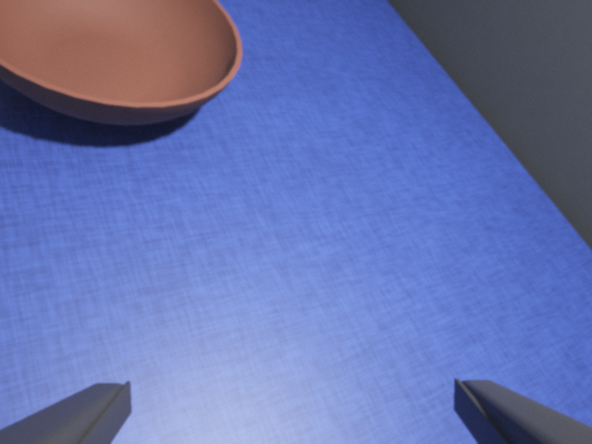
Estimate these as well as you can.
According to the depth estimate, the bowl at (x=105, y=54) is 0.293 metres from the camera.
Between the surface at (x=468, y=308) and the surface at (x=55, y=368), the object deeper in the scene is the surface at (x=468, y=308).
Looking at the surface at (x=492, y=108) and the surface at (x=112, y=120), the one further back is the surface at (x=492, y=108).
